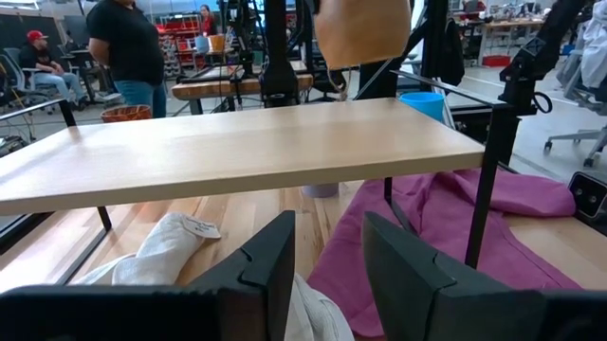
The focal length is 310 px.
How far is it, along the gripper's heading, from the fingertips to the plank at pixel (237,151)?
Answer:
Approx. 146 mm
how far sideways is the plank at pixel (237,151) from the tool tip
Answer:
66 mm left
